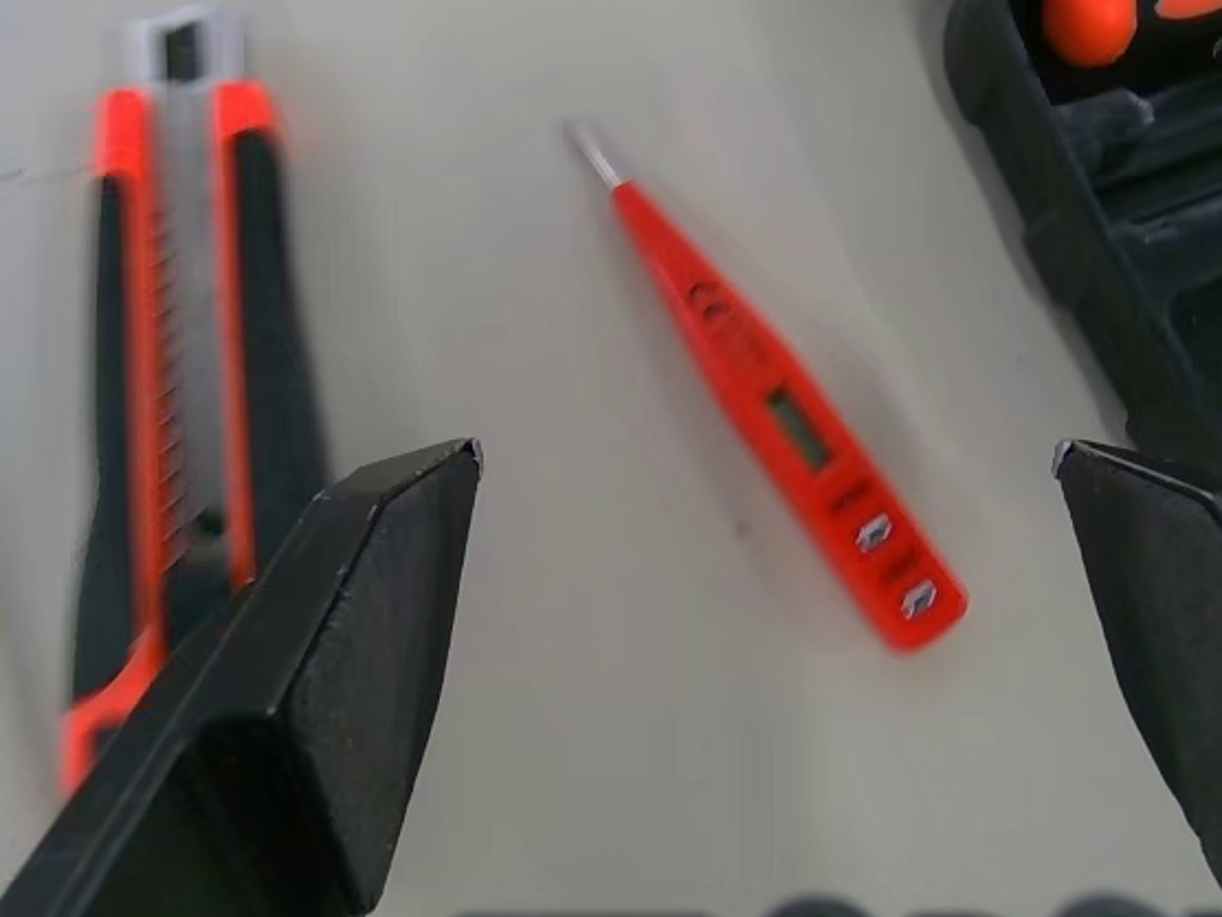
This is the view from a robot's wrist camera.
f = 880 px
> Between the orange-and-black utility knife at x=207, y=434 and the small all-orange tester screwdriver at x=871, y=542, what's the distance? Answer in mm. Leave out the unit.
116
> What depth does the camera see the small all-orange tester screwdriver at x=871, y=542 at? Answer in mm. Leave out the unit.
158
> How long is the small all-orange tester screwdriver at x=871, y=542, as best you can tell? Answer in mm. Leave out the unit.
125
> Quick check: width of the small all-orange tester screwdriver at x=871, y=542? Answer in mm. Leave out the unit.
16
